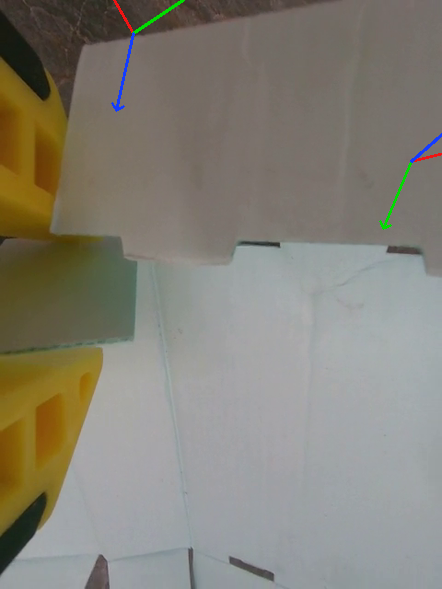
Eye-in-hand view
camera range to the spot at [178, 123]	2.5 in
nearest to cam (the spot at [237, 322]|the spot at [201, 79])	The spot at [201, 79]
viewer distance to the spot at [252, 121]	2.4 in
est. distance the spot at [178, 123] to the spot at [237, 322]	4.5 in
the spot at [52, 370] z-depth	2.7 in
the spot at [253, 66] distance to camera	2.5 in
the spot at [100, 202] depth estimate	2.6 in
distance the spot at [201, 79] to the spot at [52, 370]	2.3 in
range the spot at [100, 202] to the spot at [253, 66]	1.4 in
